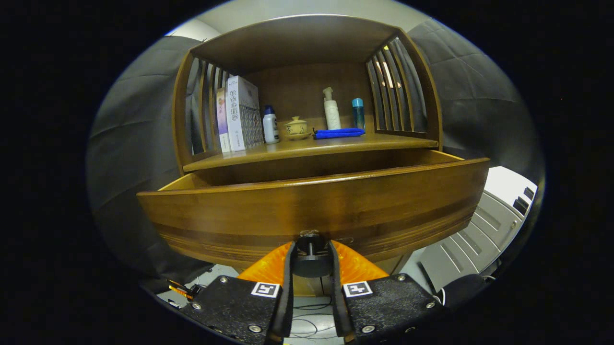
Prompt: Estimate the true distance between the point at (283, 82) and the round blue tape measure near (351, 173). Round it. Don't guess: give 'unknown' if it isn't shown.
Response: unknown

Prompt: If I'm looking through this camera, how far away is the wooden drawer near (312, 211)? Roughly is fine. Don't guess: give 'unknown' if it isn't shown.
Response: Around 137 millimetres

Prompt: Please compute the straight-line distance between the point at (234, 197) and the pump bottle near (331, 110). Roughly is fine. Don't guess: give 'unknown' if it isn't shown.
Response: Around 434 millimetres

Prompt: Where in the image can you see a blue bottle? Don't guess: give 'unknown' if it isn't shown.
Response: (358, 112)

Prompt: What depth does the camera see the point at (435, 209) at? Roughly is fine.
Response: Around 141 millimetres

